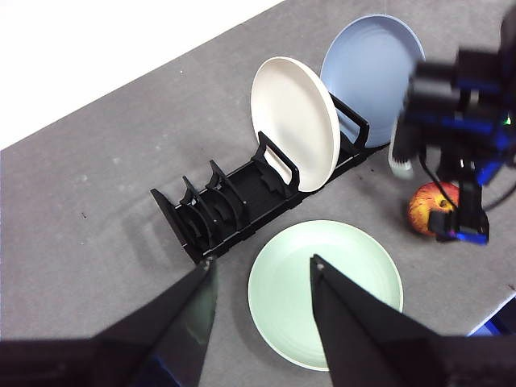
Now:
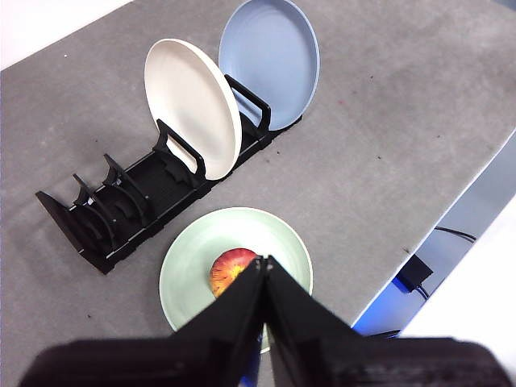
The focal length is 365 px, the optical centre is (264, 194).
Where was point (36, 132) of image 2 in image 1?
[152, 138]
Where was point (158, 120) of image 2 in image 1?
[259, 132]
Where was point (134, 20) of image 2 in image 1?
[242, 41]
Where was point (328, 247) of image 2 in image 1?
[421, 273]
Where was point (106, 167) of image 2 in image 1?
[210, 172]
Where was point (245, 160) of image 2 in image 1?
[338, 176]
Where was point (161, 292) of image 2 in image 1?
[249, 294]
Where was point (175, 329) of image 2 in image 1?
[259, 330]
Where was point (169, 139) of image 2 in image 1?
[268, 150]
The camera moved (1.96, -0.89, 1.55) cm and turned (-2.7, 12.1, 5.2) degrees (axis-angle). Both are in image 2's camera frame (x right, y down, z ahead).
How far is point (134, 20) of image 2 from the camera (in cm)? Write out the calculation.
In image 1: (242, 41)
Lens distortion: small
Without the rotation = (242, 41) rotated by (2.7, -12.1, -5.2) degrees = (145, 20)
Disparity in x = 145 − 134 = 11 px
Pixels from centre = 145 − 264 = -119 px
Depth = (focal length × move right − pixels from centre × move ahead) / disparity = (365 × 1.96 − (-119) × 1.55) / 11 = (715.4 − (-184.45)) / 11 = 899.85 / 11 = 81.8 cm
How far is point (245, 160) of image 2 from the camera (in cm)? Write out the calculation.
In image 1: (338, 176)
Lens distortion: small
Without the rotation = (338, 176) rotated by (2.7, -12.1, -5.2) degrees = (257, 156)
Disparity in x = 257 − 245 = 12 px
Pixels from centre = 257 − 264 = -7 px
Depth = (focal length × move right − pixels from centre × move ahead) / disparity = (365 × 1.96 − (-7) × 1.55) / 12 = (715.4 − (-10.85)) / 12 = 726.25 / 12 = 60.5 cm
